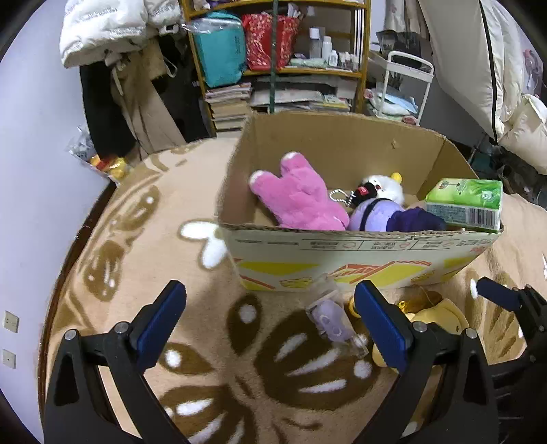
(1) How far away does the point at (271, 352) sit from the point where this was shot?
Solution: 0.167 metres
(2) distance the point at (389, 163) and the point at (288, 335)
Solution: 0.228 metres
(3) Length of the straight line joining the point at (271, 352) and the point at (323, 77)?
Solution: 0.964 metres
